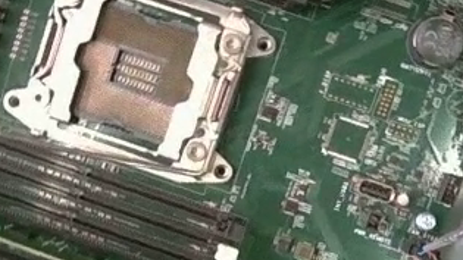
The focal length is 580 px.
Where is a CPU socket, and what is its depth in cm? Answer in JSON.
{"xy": [134, 80], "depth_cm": 24.7}
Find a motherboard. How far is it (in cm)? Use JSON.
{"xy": [78, 141], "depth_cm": 24.9}
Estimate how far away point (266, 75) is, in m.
0.24
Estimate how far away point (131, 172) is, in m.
0.25
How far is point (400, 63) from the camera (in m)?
0.24
